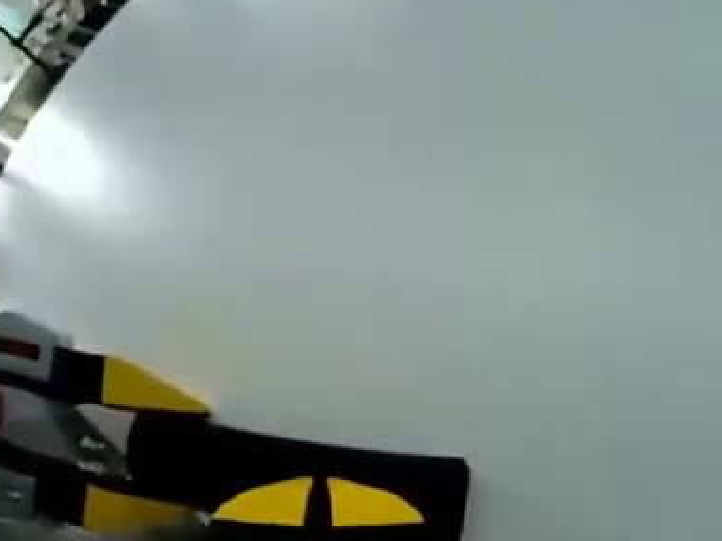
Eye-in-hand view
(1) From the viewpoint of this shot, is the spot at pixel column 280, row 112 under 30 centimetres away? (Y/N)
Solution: Y.
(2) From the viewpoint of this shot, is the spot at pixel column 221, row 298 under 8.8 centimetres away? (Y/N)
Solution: N.
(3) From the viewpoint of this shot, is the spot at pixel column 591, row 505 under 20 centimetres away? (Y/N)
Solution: Y.
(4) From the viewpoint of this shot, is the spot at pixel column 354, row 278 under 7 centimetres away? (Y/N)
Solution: N.
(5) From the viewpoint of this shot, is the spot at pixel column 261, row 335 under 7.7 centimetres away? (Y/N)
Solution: N.
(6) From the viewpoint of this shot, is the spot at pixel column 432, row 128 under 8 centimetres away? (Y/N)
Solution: N.
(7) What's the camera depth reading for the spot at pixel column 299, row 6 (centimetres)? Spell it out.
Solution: Twenty-eight centimetres.
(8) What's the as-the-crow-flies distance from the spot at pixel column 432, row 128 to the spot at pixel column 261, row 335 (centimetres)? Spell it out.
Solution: Twelve centimetres.
